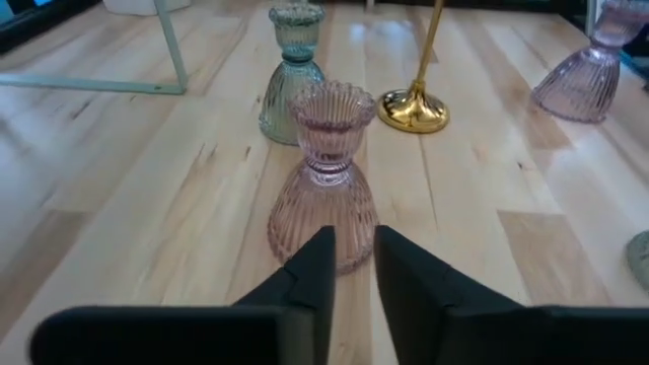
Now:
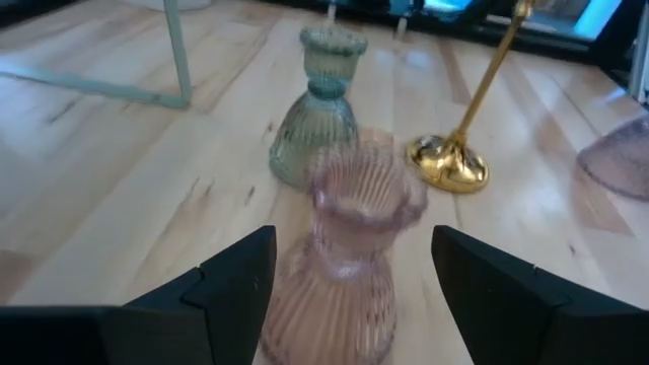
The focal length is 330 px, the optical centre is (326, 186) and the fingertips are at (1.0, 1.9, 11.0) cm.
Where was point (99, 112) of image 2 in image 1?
[112, 105]
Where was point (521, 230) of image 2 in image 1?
[476, 155]
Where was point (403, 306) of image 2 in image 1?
[379, 215]
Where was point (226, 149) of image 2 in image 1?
[223, 121]
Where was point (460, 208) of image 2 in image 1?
[425, 145]
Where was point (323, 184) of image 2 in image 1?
[302, 109]
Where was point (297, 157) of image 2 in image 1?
[282, 118]
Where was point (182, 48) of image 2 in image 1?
[174, 41]
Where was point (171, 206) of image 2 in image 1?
[185, 167]
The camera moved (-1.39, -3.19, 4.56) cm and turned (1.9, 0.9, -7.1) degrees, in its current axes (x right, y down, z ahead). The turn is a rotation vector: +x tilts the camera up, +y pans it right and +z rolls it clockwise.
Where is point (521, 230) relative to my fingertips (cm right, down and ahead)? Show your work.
Match in image 1: (476, 155)
Lens distortion: small
With the camera's turn undone = (476, 155) rotated by (-1.9, -0.9, 7.1) degrees = (472, 184)
Shift in x = 472 - 521 = -49 px
Pixels from centre = 472 - 326 = 146 px
Depth = (focal length · move right - pixels from centre · move ahead) / shift = (330 · (-1.39) - 146 · 4.56) / (-49) = (-458.7 - 665.76) / (-49) = -1124.46 / (-49) = 22.9 cm
Right of the camera ≈ 13.7 cm
Down from the camera ≈ 3.1 cm
From the fingertips = (right, down, depth) - fingertips = (13.7, 3.1, 22.9) - (1.0, 1.9, 11.0) = (12.7, 1.2, 11.9) cm
If I closed now, would that point be between the fingertips? no
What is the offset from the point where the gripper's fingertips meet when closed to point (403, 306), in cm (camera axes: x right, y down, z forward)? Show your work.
Match in image 1: (379, 215)
Lens distortion: small
With the camera's turn undone = (379, 215) rotated by (-1.9, -0.9, 7.1) degrees = (369, 232)
Shift in y = 232 - 306 = -74 px
Pixels from centre = 232 - 186 = 46 px
Depth = (focal length · move down - pixels from centre · move ahead) / shift = (330 · (-3.19) - 46 · 4.56) / (-74) = (-1052.7 - 209.76) / (-74) = -1262.46 / (-74) = 17.1 cm
Right of the camera = (x - centre x) · depth / focal length = (403 - 326) · 17.1 / 330 = 4.0 cm
Down from the camera = (y - centre y) · depth / focal length = (306 - 186) · 17.1 / 330 = 6.2 cm
From the fingertips = (right, down, depth) - fingertips = (4.0, 6.2, 17.1) - (1.0, 1.9, 11.0) = (3.0, 4.3, 6.1) cm
If I closed now, would that point be between the fingertips? no
